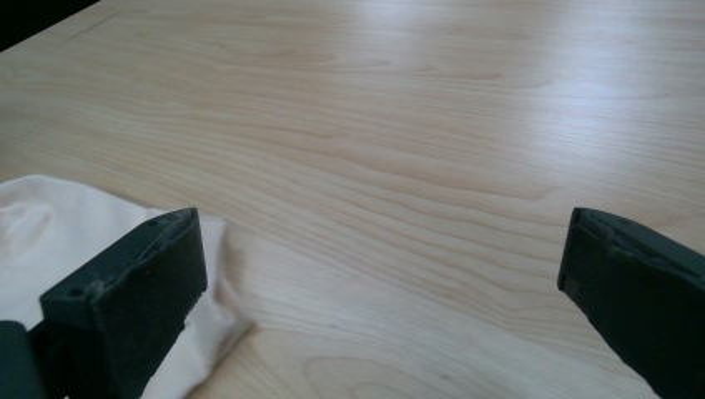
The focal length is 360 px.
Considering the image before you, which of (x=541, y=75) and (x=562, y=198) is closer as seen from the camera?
(x=562, y=198)

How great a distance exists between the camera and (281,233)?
192 mm

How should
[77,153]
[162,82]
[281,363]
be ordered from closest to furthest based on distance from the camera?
[281,363], [77,153], [162,82]

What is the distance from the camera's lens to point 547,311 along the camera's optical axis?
14.6 centimetres

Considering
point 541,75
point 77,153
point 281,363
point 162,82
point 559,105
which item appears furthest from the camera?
point 162,82

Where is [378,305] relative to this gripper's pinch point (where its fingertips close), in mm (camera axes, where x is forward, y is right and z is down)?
(47, 3, 38)

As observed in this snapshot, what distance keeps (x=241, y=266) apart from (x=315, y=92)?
0.150 metres

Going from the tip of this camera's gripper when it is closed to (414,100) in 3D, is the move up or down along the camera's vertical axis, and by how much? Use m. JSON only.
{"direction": "up", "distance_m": 0.077}

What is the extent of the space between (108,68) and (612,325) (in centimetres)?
44.1

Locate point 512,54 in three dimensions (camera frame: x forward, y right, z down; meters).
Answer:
(0.267, 0.120, -0.109)

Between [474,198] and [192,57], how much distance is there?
303mm

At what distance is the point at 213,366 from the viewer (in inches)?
6.01

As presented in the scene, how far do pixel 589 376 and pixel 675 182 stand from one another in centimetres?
11.3

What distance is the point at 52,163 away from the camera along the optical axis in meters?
0.268

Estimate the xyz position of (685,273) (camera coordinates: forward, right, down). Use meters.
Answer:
(0.060, 0.056, 0.012)

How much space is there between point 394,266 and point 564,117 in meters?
0.143

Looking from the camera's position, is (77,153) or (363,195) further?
(77,153)

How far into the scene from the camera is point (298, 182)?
0.215 metres

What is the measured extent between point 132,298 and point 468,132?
201 millimetres

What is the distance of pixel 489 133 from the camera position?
21.6cm

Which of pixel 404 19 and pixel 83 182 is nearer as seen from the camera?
pixel 83 182

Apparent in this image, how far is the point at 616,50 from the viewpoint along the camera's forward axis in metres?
0.250

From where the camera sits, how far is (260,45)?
1.112ft

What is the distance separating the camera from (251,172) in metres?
0.227

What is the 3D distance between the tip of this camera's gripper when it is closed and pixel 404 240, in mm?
69

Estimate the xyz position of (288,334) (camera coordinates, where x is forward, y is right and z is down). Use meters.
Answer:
(0.156, -0.027, 0.058)

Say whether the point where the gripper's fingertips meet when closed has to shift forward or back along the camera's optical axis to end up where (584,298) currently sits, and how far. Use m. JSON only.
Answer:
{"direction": "back", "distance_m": 0.035}
